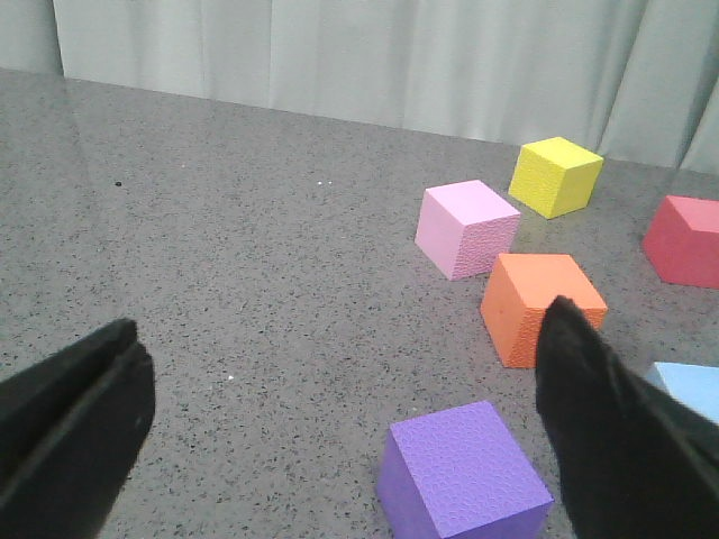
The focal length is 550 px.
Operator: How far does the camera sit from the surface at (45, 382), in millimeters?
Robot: 70 mm
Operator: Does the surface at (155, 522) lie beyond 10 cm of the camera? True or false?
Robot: True
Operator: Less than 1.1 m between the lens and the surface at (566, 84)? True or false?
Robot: True
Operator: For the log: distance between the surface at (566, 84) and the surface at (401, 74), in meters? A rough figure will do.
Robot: 0.20 m
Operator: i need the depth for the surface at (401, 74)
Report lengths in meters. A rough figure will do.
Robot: 0.71 m
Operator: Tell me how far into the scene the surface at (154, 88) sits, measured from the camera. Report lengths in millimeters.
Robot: 766 mm
